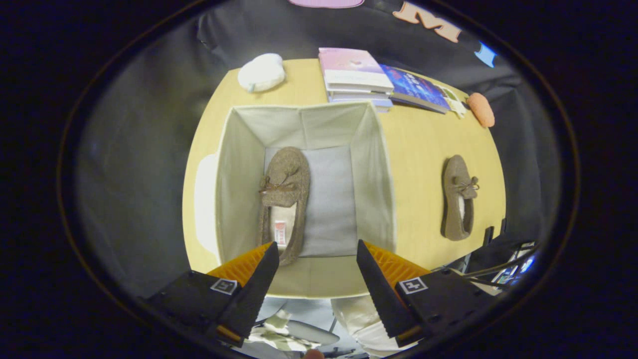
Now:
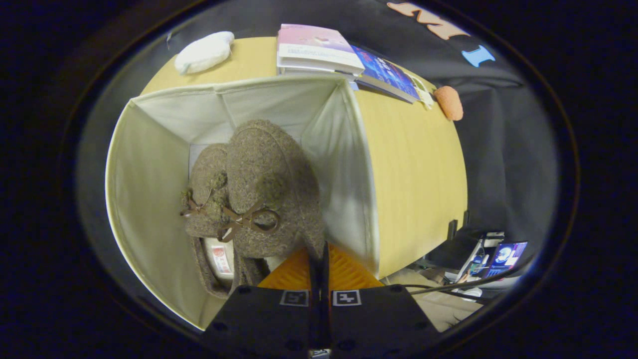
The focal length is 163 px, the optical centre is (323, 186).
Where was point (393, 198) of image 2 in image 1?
[429, 198]
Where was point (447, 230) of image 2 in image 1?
[483, 237]
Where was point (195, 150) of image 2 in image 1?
[269, 151]
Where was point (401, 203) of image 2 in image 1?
[437, 204]
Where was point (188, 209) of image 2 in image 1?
[265, 188]
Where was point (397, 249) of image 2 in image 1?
[432, 247]
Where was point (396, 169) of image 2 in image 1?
[431, 173]
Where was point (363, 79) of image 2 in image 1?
[395, 95]
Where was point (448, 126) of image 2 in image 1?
[484, 133]
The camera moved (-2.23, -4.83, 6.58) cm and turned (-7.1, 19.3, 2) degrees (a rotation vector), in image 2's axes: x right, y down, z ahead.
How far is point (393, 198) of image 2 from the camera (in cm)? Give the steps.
Same point in image 1: (429, 198)
Lens distortion: too large to triangulate
Depth ≈ 32.8 cm
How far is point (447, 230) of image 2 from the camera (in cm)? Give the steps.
Same point in image 1: (483, 237)
Lens distortion: too large to triangulate
Depth ≈ 43.9 cm
